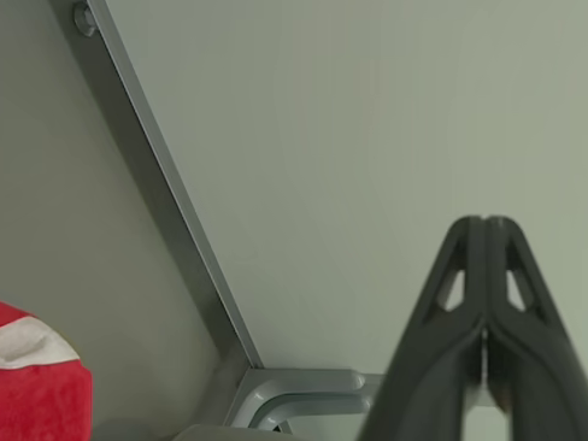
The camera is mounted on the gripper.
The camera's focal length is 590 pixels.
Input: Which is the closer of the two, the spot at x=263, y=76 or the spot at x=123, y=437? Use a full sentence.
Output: Depth-wise, of the spot at x=263, y=76 and the spot at x=123, y=437, the nearer is the spot at x=263, y=76.
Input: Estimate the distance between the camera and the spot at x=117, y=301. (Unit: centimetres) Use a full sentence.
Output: The distance from the camera to the spot at x=117, y=301 comes out to 80.8 cm.
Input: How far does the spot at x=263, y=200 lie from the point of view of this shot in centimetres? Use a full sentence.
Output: Measured from the camera, the spot at x=263, y=200 is 76.5 cm away.
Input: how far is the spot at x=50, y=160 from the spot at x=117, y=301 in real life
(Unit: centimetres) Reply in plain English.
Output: Straight-line distance, the spot at x=117, y=301 to the spot at x=50, y=160: 19.3 cm.
